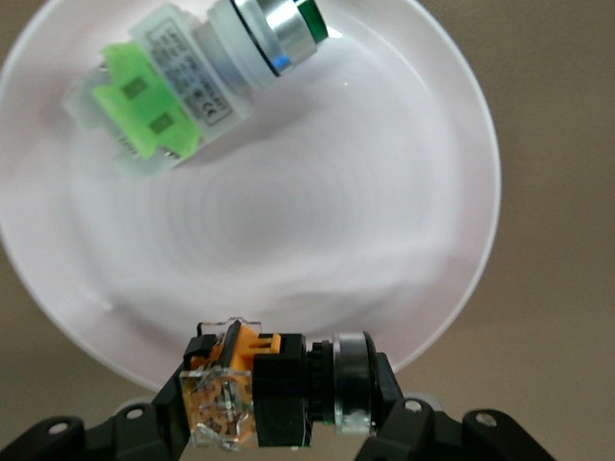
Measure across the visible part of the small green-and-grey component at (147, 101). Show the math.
Physical size ≈ 2.0 cm
Endpoints: (116, 124), (168, 87)
Size in pixels = sqrt((168 - 116)^2 + (124 - 87)^2) = 64 px
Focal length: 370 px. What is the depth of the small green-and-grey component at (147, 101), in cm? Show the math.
Depth = focal length * physical size / size in pixels = 370 * 2.0 / 64 = 11.6 cm
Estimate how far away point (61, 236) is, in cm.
15.0
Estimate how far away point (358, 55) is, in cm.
12.8
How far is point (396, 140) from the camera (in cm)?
14.3
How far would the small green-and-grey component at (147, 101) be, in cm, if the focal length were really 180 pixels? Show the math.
Depth = focal length * physical size / size in pixels = 180 * 2.0 / 64 = 5.6 cm
